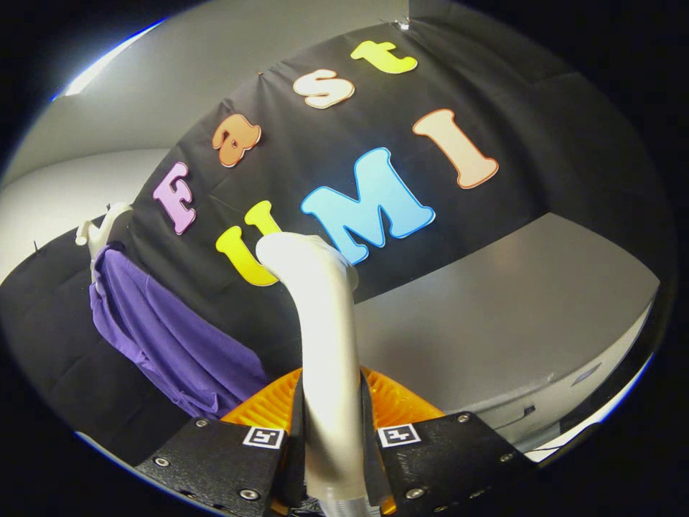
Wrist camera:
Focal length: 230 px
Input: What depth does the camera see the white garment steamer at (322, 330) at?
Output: 12.1 cm
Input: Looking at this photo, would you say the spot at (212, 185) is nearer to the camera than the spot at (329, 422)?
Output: no
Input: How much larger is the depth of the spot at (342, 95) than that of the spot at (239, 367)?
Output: 27.6 cm
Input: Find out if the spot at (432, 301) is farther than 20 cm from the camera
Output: yes
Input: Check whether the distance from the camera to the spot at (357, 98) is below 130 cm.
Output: yes
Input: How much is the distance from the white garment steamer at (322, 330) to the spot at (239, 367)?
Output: 29.1 cm
